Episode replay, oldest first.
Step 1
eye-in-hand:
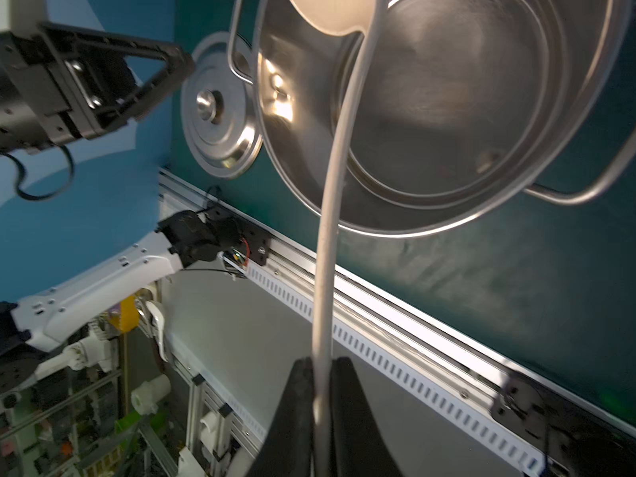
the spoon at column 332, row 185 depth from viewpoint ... 10 centimetres
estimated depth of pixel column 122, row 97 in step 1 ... 19 centimetres
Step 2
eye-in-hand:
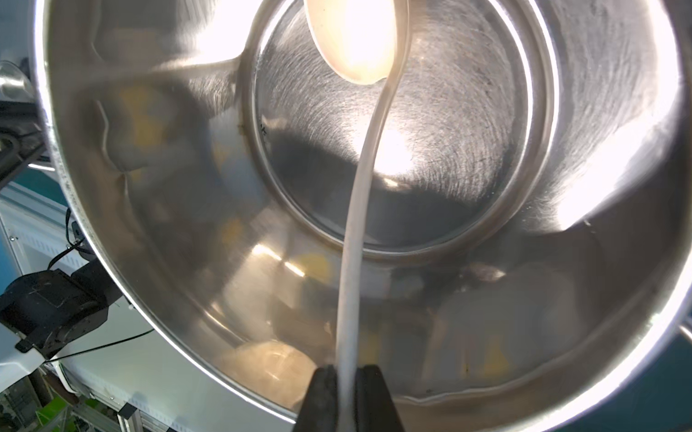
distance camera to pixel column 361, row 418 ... 7 centimetres
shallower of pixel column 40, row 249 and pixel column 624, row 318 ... pixel column 624, row 318
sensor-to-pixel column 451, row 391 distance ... 18 centimetres
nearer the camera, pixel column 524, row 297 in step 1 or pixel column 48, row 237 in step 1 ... pixel column 524, row 297 in step 1
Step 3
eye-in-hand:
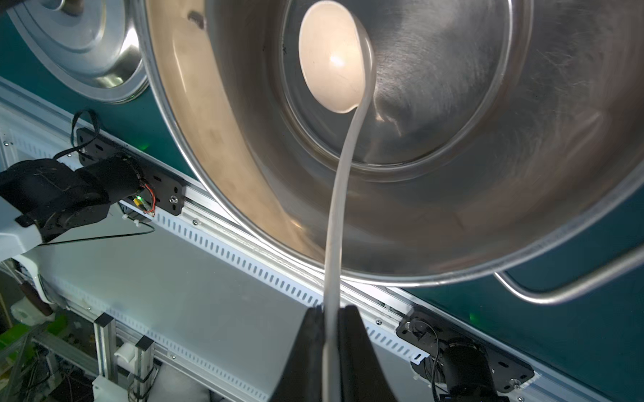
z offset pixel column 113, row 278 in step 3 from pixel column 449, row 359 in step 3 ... 20 centimetres
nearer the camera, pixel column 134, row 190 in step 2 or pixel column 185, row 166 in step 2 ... pixel column 134, row 190 in step 2
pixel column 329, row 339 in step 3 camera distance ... 8 centimetres
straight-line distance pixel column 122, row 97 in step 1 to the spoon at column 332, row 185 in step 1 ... 20 centimetres
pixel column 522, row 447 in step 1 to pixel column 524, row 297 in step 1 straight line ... 18 centimetres
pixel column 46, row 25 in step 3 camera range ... 31 centimetres
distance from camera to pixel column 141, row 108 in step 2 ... 18 centimetres
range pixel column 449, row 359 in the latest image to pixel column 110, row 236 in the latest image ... 66 centimetres
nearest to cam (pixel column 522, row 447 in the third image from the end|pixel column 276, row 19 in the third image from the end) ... pixel column 276, row 19 in the third image from the end
